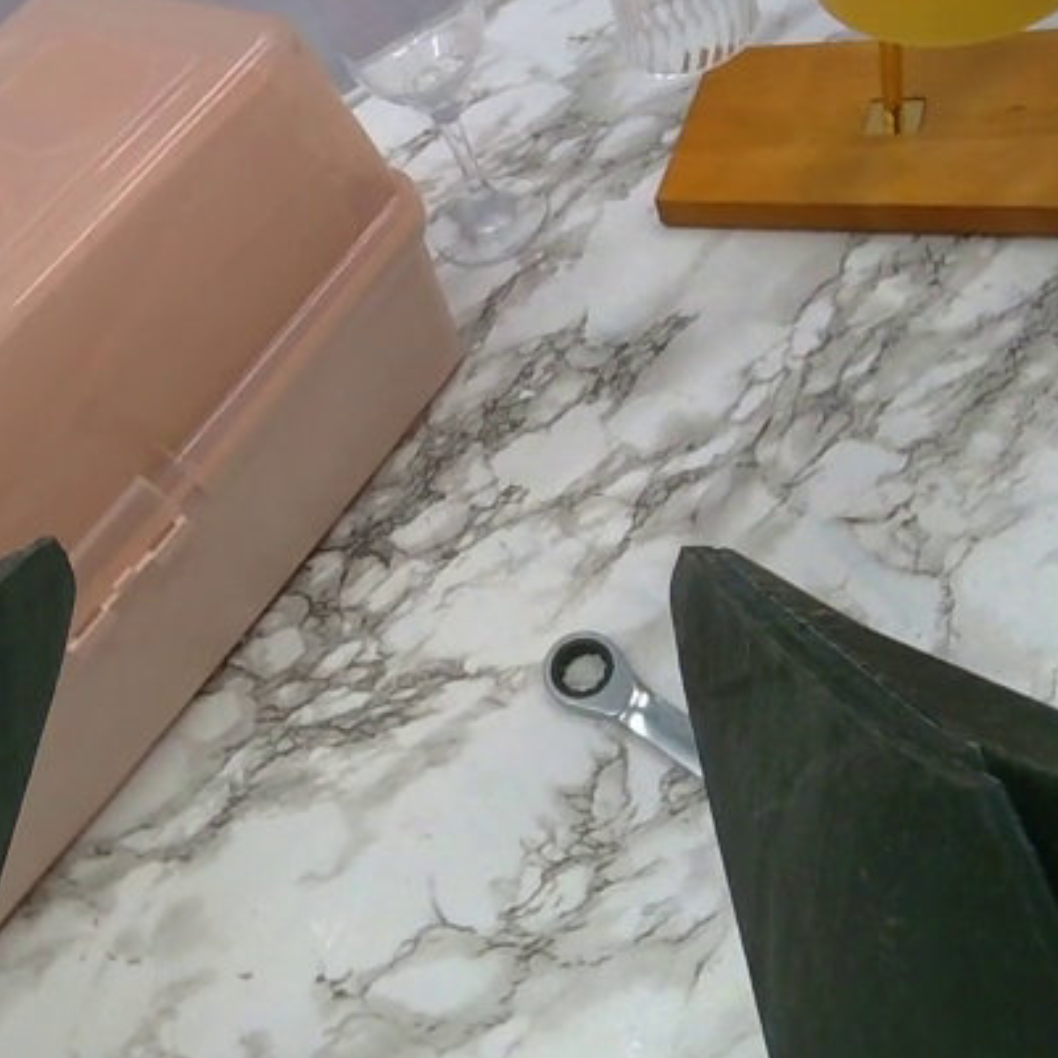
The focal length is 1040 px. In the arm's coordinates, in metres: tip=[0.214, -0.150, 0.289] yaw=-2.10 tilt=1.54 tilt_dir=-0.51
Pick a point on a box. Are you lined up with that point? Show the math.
Box: at (112, 307)
Going straight down, the gripper lands at: (691, 962)
Gap right in the image ≈ -0.150 m
Gap up in the image ≈ 0.195 m
Image right, in the arm's axes = (cos(yaw), sin(yaw)) = (cos(-2.10), sin(-2.10)) = (-0.505, -0.863)
Image up, in the arm's axes = (-sin(yaw), cos(yaw)) = (0.863, -0.505)
Move = gap right × image right + gap up × image up = -0.150 × (-0.505, -0.863) + 0.195 × (0.863, -0.505) = (0.244, 0.031) m
Target = tip + move = (0.214, -0.150) + (0.244, 0.031) = (0.458, -0.119) m
Distance to move = √(0.244² + 0.031²) = 0.246 m
Lined up (within 0.02 m)? 0.246 ≥ 0.02, so no
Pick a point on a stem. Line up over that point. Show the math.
Stem: at (452, 130)
Going straight down, the gripper lands at: (691, 962)
Gap right in the image ≈ -0.051 m
Gap up in the image ≈ 0.391 m
Image right, in the arm's axes = (cos(yaw), sin(yaw)) = (cos(-2.10), sin(-2.10)) = (-0.505, -0.863)
Image up, in the arm's axes = (-sin(yaw), cos(yaw)) = (0.863, -0.505)
Move = gap right × image right + gap up × image up = -0.051 × (-0.505, -0.863) + 0.391 × (0.863, -0.505) = (0.363, -0.153) m
Target = tip + move = (0.214, -0.150) + (0.363, -0.153) = (0.577, -0.303) m
Distance to move = √(0.363² + (-0.153)²) = 0.394 m
Already lined up (within 0.02 m)? 0.394 ≥ 0.02, so no
